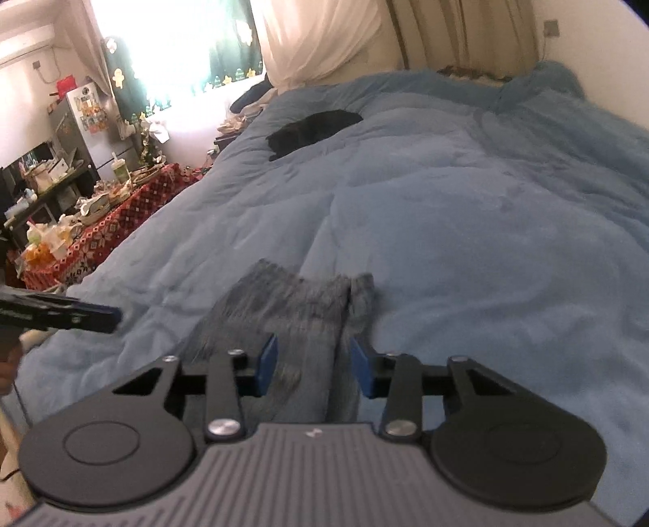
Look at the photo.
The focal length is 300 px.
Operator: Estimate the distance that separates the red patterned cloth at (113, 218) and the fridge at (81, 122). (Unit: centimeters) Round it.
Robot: 175 centimeters
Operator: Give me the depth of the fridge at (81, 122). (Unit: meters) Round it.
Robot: 1.91 meters
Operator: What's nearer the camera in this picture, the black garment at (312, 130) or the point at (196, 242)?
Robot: the point at (196, 242)
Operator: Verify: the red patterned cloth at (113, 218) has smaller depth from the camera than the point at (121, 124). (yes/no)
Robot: yes
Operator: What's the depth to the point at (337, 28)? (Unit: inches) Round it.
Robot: 51 inches
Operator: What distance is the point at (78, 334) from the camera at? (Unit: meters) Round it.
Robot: 0.40 meters
